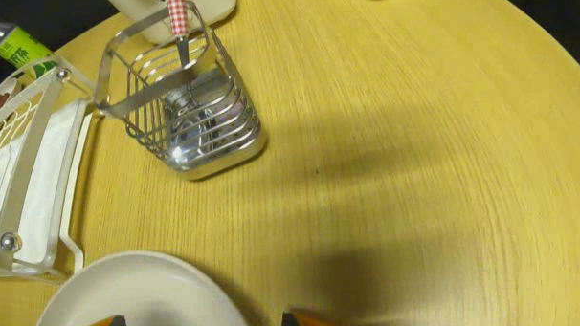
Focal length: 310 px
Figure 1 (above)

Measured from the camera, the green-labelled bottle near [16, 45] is 30 cm away.
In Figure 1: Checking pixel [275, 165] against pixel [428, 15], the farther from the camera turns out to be pixel [428, 15].
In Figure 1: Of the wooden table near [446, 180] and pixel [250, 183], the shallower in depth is the wooden table near [446, 180].
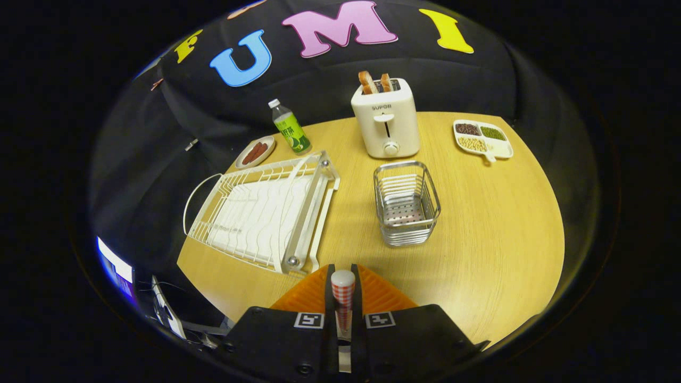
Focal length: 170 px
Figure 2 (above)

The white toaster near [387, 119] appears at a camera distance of 26 cm.
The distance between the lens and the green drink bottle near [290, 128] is 41 cm.
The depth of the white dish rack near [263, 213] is 38 cm.
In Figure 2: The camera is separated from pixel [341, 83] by 51 cm.
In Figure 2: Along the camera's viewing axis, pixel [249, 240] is 34 cm out.
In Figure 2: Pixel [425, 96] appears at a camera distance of 50 cm.
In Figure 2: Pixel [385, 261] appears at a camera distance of 24 cm.
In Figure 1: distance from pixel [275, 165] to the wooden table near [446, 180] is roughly 11 cm
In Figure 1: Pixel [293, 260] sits 17 cm from the camera.
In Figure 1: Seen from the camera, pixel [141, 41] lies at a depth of 37 cm.
